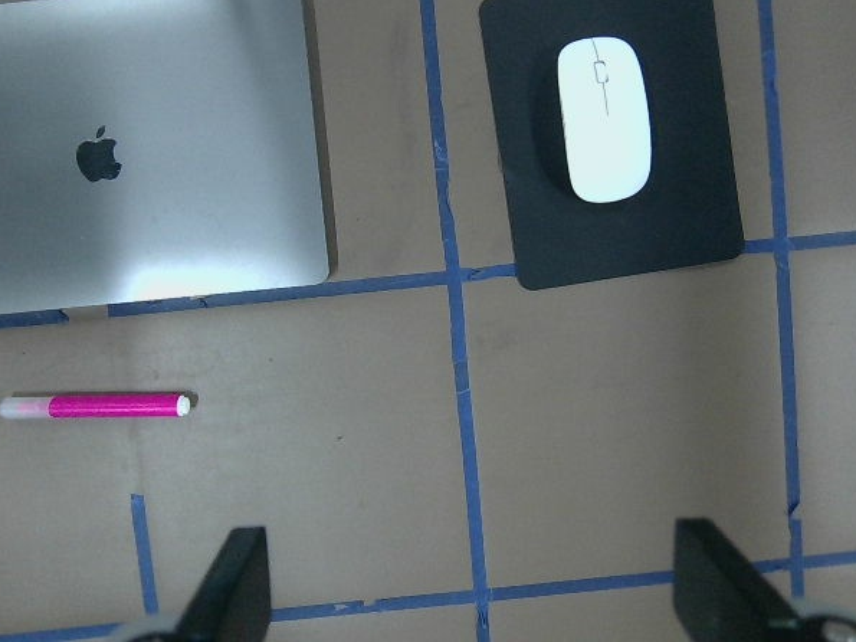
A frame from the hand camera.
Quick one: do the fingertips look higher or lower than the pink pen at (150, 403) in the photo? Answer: lower
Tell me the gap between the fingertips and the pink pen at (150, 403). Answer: roughly 14.8 inches
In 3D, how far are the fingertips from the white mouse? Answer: roughly 14.7 inches
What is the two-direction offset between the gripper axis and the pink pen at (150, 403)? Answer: left 8.0 inches, down 2.1 inches
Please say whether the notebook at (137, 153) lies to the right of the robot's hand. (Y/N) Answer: N
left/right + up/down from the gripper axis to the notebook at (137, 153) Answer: left 8.3 inches, up 4.9 inches
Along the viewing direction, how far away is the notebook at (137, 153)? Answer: roughly 18.5 inches
